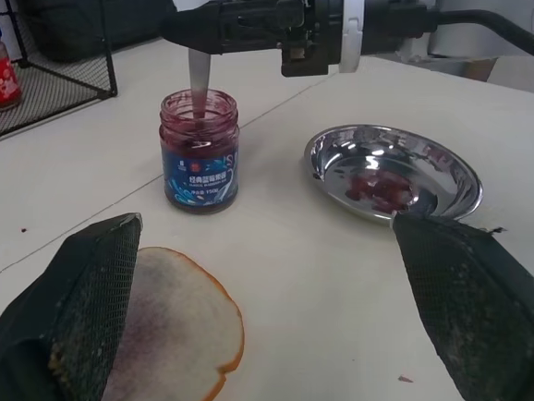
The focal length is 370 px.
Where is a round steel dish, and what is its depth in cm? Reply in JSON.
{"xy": [447, 156], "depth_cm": 31.2}
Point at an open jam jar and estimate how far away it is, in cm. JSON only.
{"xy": [200, 152], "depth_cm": 24.2}
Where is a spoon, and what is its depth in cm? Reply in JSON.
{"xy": [199, 76], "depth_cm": 24.7}
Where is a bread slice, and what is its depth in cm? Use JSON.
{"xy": [175, 319], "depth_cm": 19.1}
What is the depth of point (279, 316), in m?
0.211
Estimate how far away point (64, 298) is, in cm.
6.0
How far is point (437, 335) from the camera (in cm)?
8.0
